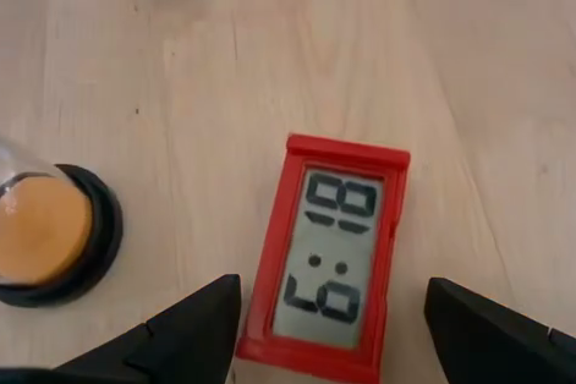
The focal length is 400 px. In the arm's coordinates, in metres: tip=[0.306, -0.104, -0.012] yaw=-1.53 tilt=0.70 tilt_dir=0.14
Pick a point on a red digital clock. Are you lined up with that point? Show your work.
Red digital clock: at (332, 259)
Where the gripper would land if lowered vertically: (332, 292)
Offset right in the image ≈ 0.000 m
Offset up in the image ≈ 0.007 m
Image right, in the arm's axes = (cos(yaw), sin(yaw)) = (cos(-1.53), sin(-1.53)) = (0.041, -0.999)
Image up, in the arm's axes = (-sin(yaw), cos(yaw)) = (0.999, 0.041)
Move = offset right · image right + offset up · image up = 0.000 · (0.041, -0.999) + 0.007 · (0.999, 0.041) = (0.007, 0.000) m
Goal = tip + move = (0.306, -0.104) + (0.007, 0.000) = (0.313, -0.104) m
Distance to move = √(0.007² + 0.000²) = 0.007 m
Lined up (within 0.02 m)? 0.007 < 0.02, so yes
